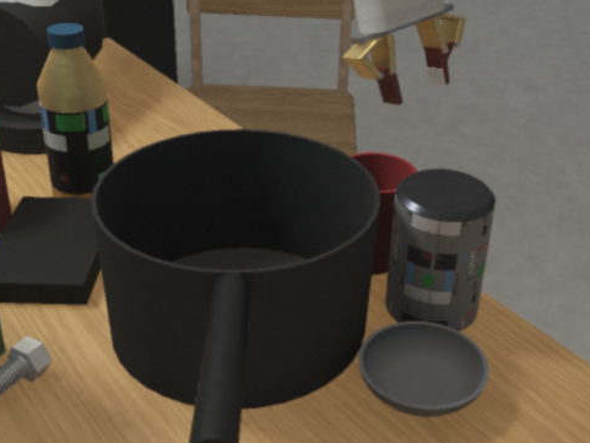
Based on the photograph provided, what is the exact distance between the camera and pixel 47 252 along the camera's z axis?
2.289ft

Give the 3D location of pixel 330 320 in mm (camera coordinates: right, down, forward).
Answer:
(24, 66, 566)

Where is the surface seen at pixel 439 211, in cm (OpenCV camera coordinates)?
(10.2, -0.7, 59.0)

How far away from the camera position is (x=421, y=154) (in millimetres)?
2937

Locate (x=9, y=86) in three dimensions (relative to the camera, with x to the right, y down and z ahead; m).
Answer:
(-0.282, -0.134, 0.854)

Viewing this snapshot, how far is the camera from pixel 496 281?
7.528 feet

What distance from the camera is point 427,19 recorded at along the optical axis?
30.31 inches

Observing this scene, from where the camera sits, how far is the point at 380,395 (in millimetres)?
558

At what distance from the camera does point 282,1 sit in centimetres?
210.2

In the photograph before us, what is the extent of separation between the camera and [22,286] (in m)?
0.66

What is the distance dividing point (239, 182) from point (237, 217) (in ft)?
0.11

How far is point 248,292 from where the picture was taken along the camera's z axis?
507mm

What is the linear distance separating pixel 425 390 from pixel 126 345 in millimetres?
208

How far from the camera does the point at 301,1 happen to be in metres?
2.10
